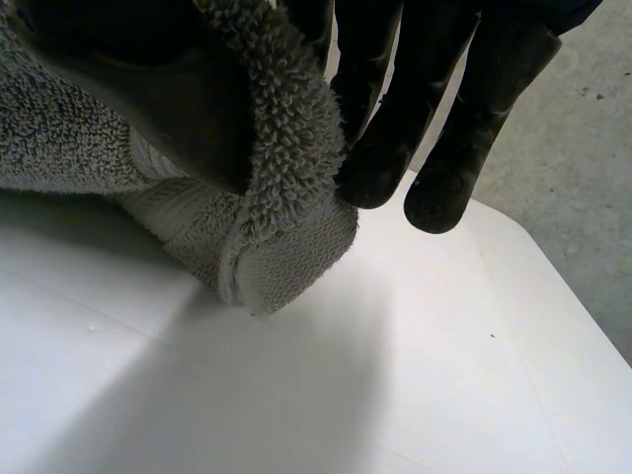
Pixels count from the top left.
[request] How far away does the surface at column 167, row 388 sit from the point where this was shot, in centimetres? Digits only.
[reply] 13.9
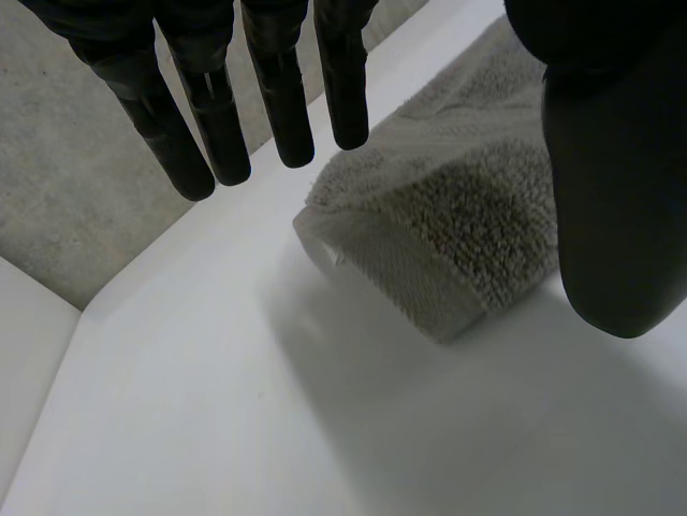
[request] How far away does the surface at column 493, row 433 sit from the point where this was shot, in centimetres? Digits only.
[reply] 12.0
